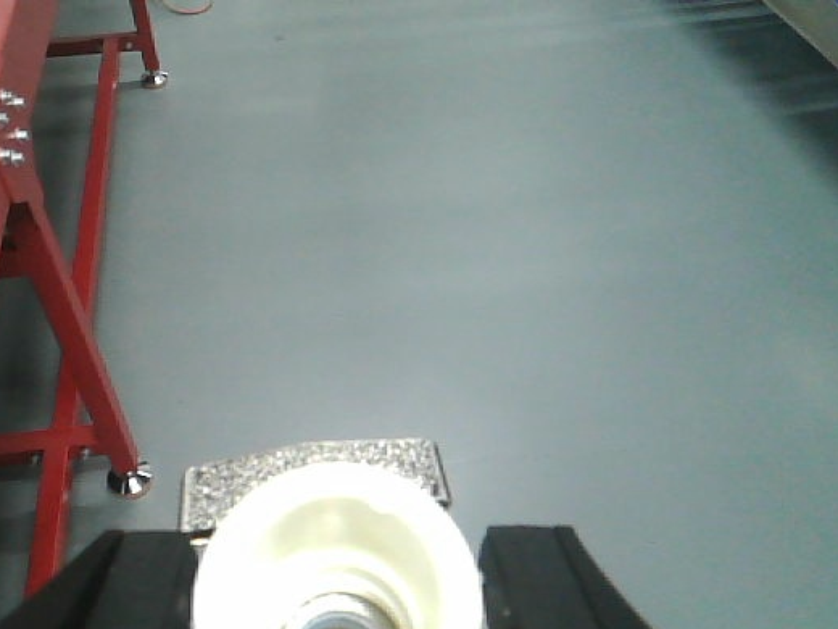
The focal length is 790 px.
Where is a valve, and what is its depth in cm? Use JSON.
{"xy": [336, 620], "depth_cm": 13.8}
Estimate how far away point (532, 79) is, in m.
2.19
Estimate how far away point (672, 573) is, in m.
1.35
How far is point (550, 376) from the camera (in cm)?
157.2
